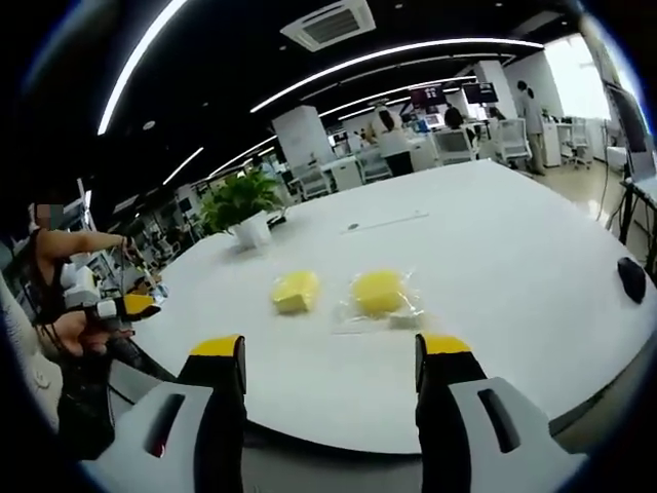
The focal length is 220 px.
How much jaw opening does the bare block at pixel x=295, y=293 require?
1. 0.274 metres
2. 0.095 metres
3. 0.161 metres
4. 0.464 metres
2

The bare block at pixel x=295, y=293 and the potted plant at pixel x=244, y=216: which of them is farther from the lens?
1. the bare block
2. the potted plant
2

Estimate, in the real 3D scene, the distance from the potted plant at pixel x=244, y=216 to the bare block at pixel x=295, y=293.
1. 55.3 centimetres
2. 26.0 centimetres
1

